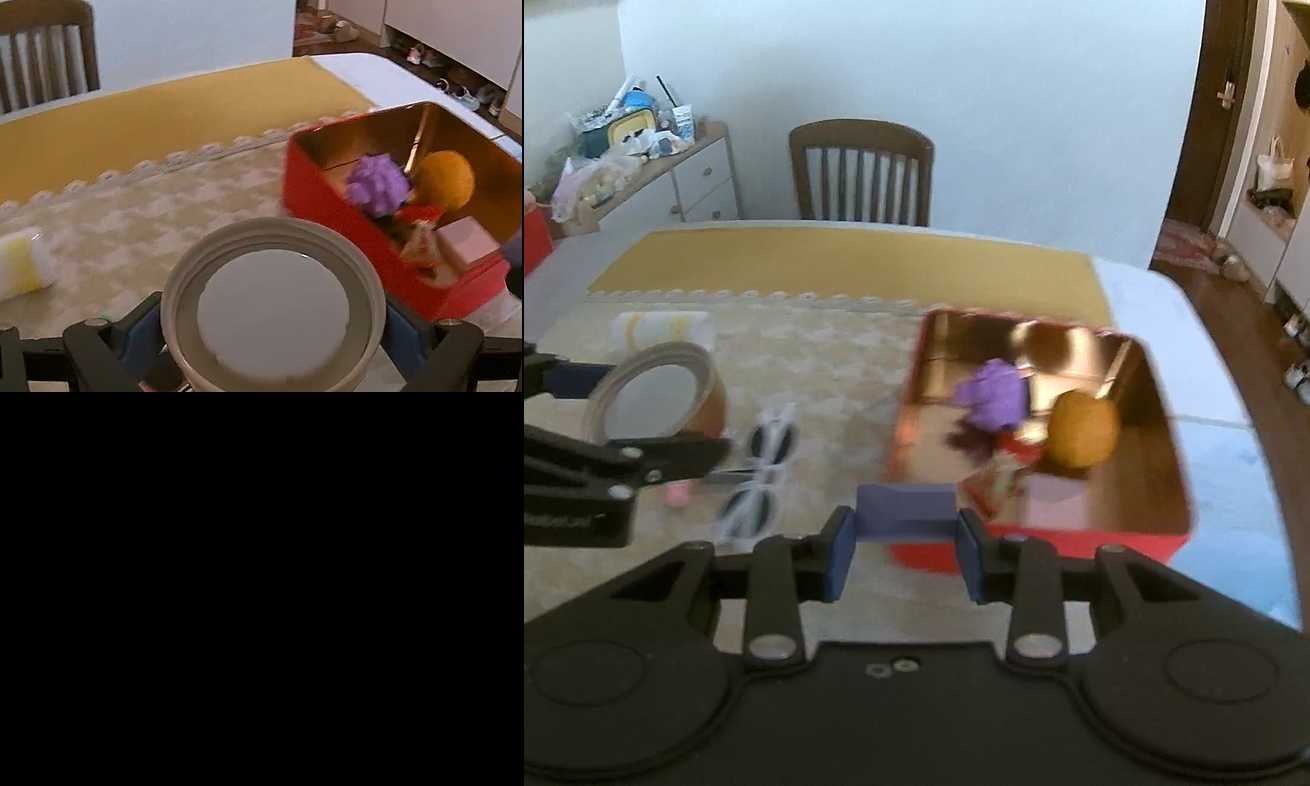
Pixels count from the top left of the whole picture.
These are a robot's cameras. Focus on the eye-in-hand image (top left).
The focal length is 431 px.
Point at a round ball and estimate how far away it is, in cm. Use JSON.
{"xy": [443, 177], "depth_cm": 33.8}
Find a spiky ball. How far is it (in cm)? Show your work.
Position in the image: (377, 184)
Opposite edges: (354, 166), (401, 206)
Size in pixels = sqrt((401 - 354)^2 + (206 - 166)^2) = 62 px
Physical size ≈ 5.1 cm
Depth = focal length * physical size / size in pixels = 431 * 5.1 / 62 = 35.5 cm
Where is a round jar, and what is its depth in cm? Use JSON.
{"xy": [273, 320], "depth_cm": 12.7}
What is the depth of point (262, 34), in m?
1.350
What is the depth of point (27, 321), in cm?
26.8
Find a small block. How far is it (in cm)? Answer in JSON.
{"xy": [469, 245], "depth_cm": 32.2}
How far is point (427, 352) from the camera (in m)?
0.098
